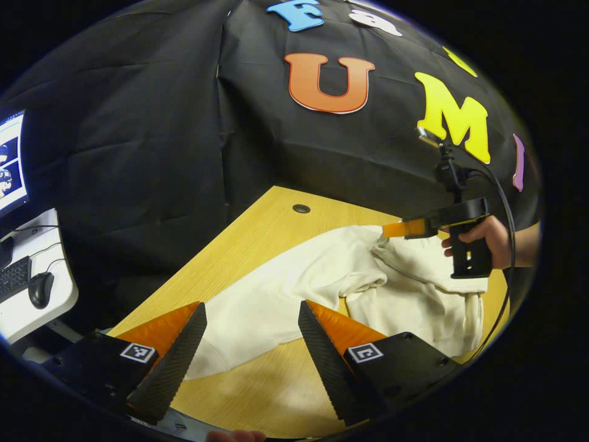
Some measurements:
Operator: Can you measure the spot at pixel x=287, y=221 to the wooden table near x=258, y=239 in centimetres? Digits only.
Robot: 11.4
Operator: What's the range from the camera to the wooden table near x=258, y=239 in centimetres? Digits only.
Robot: 41.1
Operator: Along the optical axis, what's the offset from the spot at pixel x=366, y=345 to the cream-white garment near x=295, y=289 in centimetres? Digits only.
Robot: 21.9
